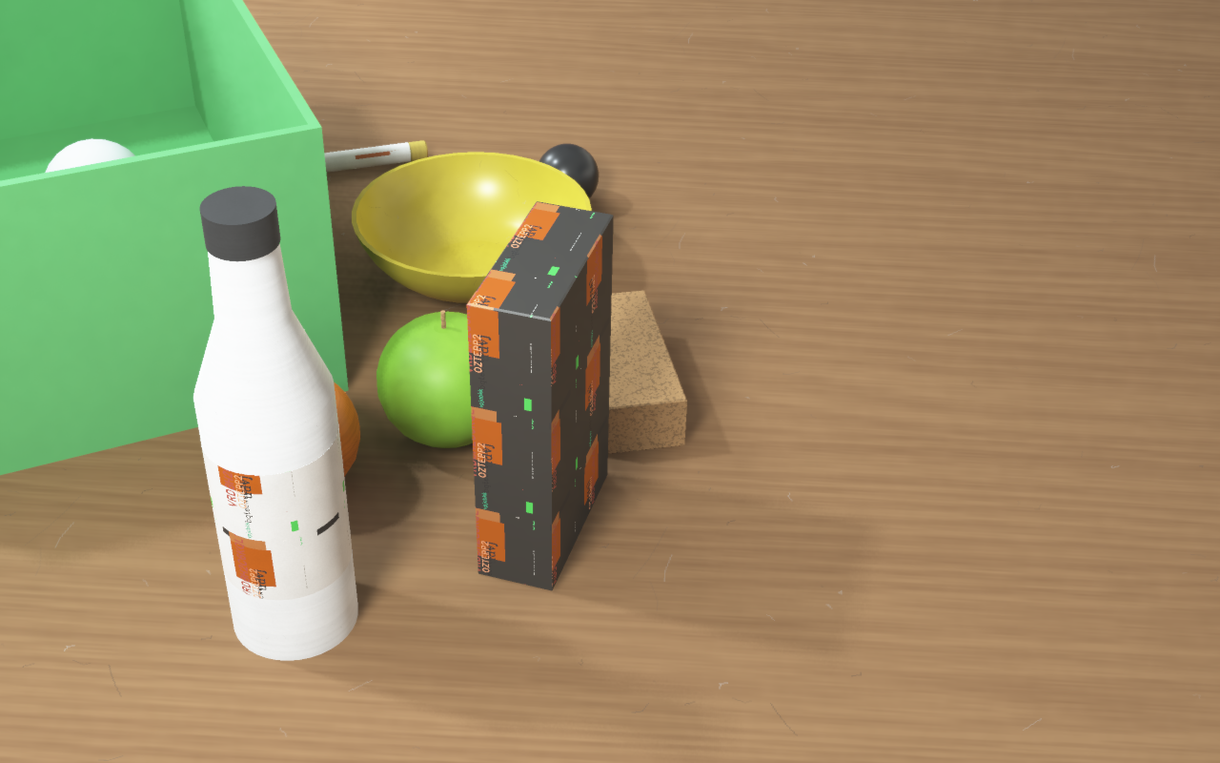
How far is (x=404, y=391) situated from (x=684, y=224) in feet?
0.989

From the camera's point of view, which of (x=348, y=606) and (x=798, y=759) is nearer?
(x=798, y=759)

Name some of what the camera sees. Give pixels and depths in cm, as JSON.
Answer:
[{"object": "box", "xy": [540, 391], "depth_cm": 71.7}, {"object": "bowl", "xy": [454, 216], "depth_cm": 105.0}]

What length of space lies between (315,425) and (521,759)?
0.174 meters

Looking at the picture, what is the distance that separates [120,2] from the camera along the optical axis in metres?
1.118

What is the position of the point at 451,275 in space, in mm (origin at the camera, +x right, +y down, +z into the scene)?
(-93, -62, 935)

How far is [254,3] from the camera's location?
133.8cm

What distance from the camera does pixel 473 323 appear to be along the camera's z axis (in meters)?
0.706

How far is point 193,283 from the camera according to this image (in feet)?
2.744

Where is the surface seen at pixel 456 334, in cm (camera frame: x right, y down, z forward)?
(-8.2, -2.5, 84.6)

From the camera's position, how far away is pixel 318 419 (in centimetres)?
68.3

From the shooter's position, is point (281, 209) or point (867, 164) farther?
point (867, 164)

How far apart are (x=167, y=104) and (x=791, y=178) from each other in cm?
46.2

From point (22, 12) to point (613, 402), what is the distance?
537 mm

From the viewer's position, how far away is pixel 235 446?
2.213 ft

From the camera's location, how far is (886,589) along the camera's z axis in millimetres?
797

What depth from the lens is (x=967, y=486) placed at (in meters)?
0.861

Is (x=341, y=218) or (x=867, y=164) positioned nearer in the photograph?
(x=341, y=218)
